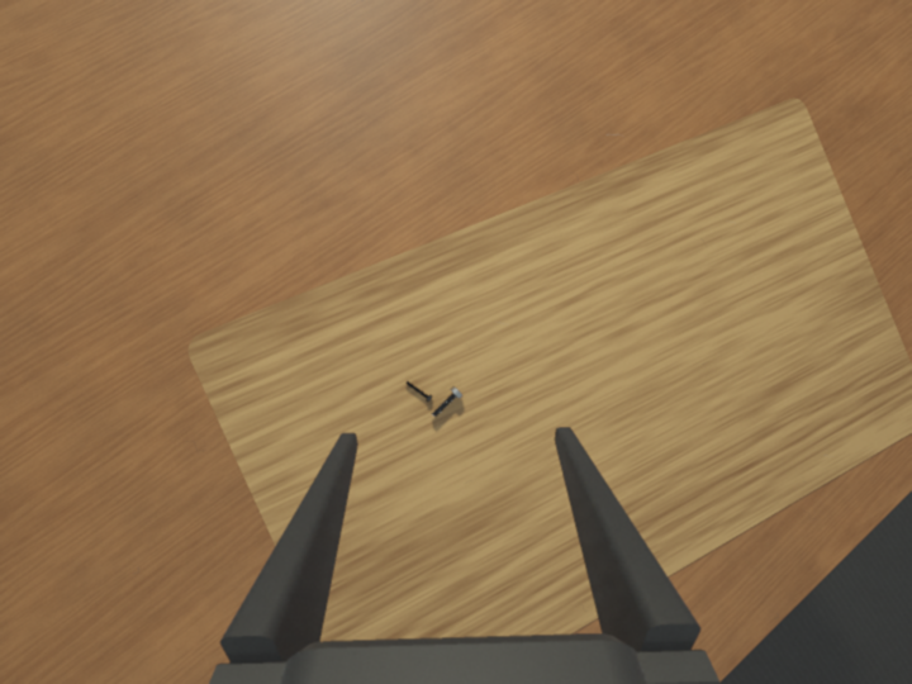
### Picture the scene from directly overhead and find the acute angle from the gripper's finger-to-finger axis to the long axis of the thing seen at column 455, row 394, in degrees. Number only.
42

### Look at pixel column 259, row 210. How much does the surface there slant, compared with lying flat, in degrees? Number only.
0

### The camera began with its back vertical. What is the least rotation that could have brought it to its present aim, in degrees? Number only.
81

